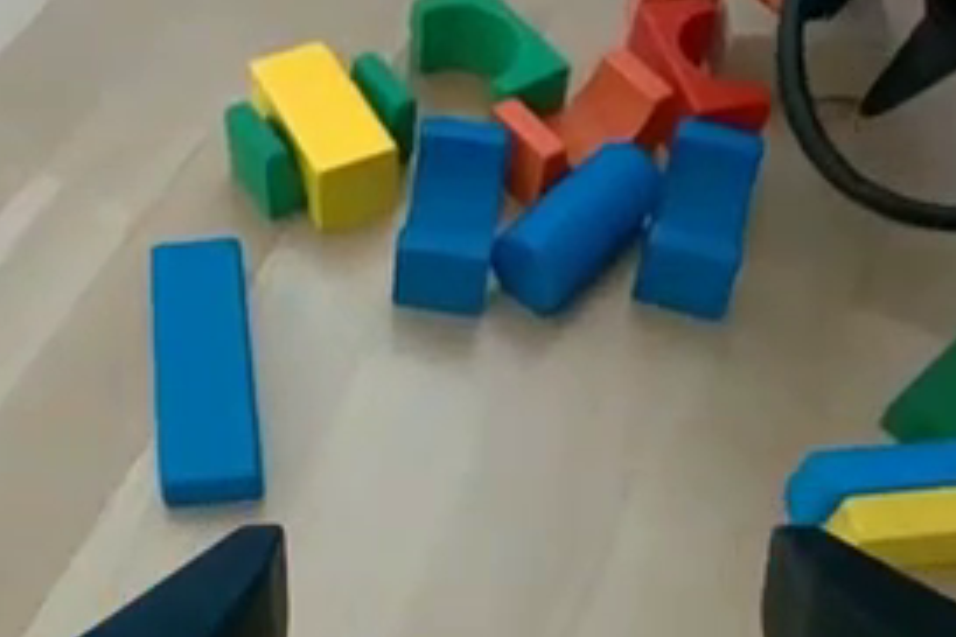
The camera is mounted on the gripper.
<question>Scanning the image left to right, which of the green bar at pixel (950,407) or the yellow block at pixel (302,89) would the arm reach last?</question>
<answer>The green bar</answer>
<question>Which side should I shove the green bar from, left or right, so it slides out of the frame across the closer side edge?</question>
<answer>Left</answer>
